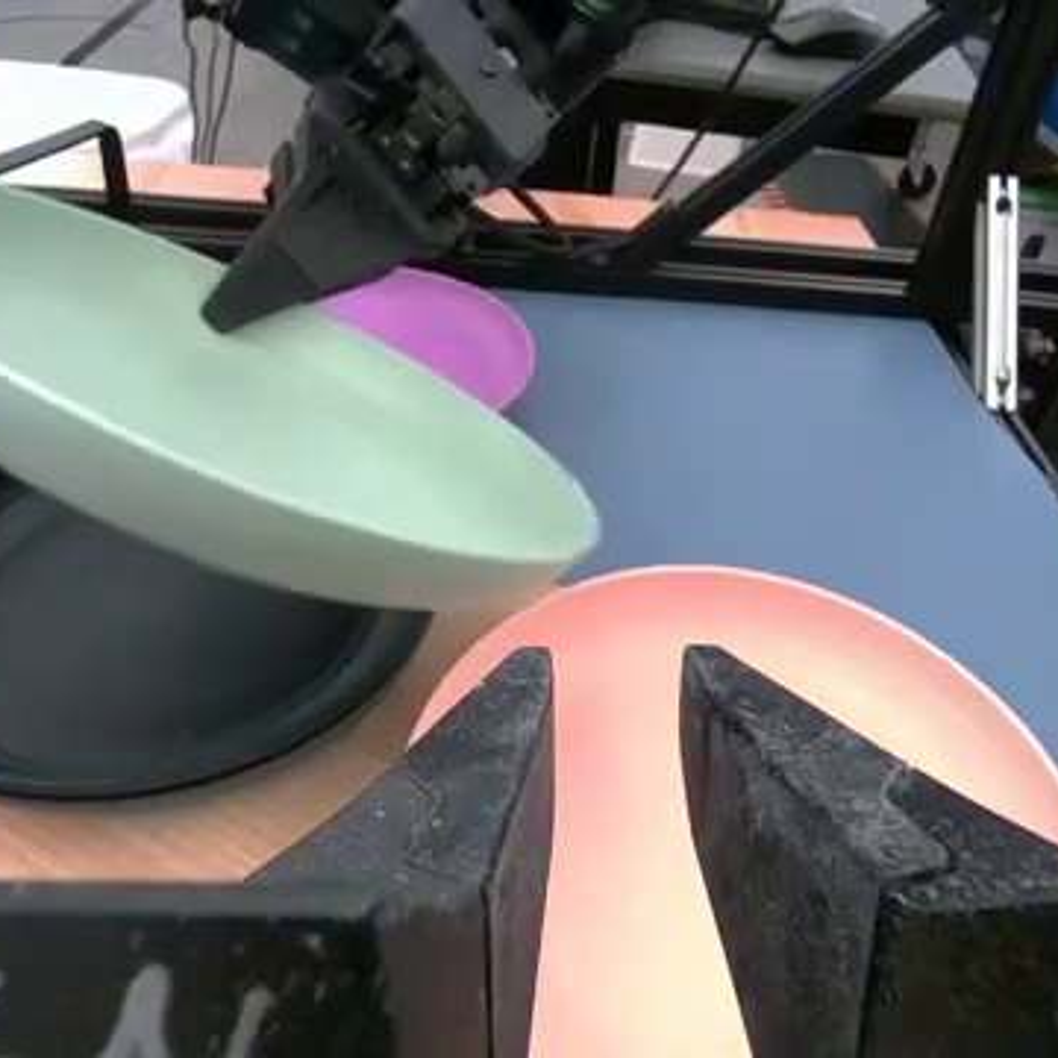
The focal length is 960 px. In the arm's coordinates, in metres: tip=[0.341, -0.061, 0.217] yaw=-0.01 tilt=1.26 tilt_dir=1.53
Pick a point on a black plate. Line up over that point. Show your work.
Black plate: at (89, 636)
Going straight down, the gripper lands: below the picture
Gap right in the picture: about -0.148 m
Gap up in the picture: about 0.160 m
Picture right, in the arm's axes = (cos(yaw), sin(yaw)) = (cos(-0.01), sin(-0.01)) = (1.000, -0.010)
Picture up, in the arm's axes = (-sin(yaw), cos(yaw)) = (0.010, 1.000)
Move = gap right * picture right + gap up * picture up = -0.148 * (1.000, -0.010) + 0.160 * (0.010, 1.000) = (-0.146, 0.161) m
Goal = tip + move = (0.341, -0.061) + (-0.146, 0.161) = (0.195, 0.100) m
Length of the move = sqrt((-0.146)^2 + 0.161^2) = 0.217 m
Already lined up (within 0.02 m)? 0.217 >= 0.02, so no
